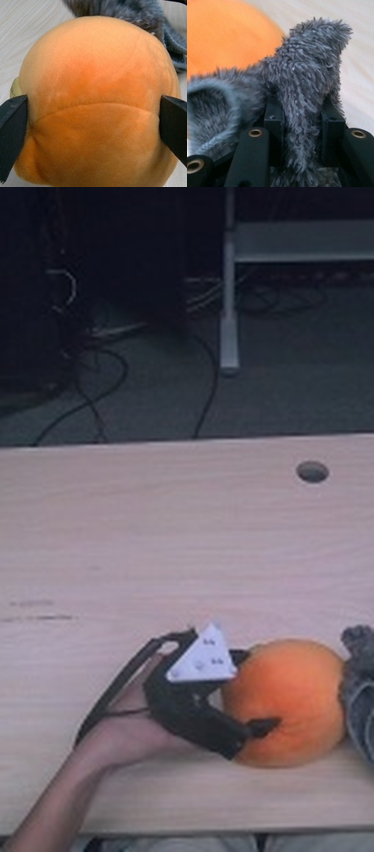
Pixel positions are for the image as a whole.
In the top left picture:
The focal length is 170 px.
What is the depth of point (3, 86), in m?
0.205
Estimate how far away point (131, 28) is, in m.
0.093
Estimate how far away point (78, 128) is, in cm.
7.9
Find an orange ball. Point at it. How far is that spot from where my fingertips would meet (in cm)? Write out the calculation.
Where the fingertips would meet: at (92, 104), depth ≈ 11.4 cm
Orange ball: at (96, 97), depth ≈ 7.9 cm
Forward = object depth - fingertip depth = 7.9 - 11.4 = -3.5 cm
Right of the fingertips ≈ -0.1 cm
Down from the fingertips ≈ -0.6 cm
Distance = √(forward² + right² + down²) = √((-3.5)² + (-0.1)² + (-0.6)²) = 3.6 cm
